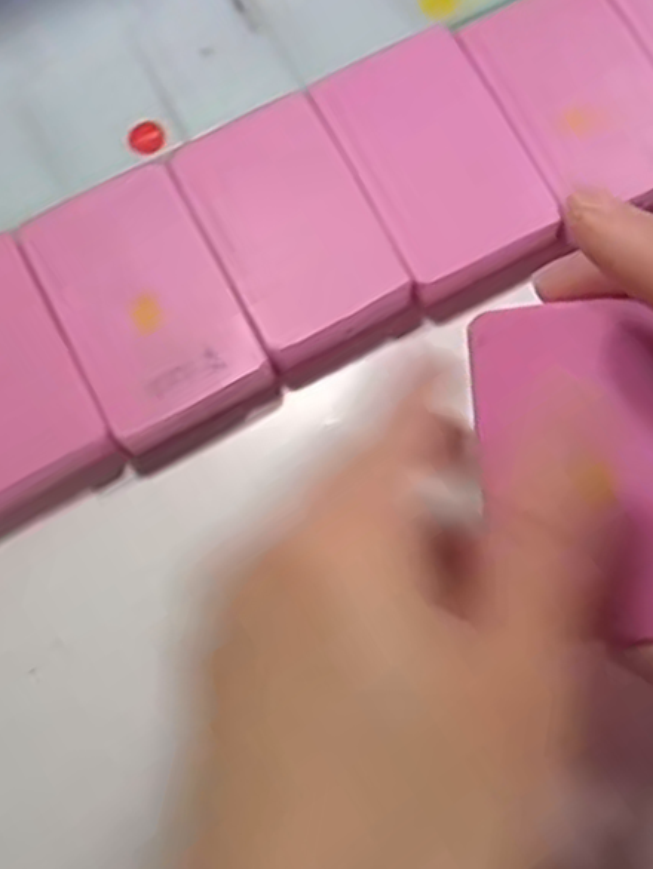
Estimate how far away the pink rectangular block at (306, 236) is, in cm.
28.4
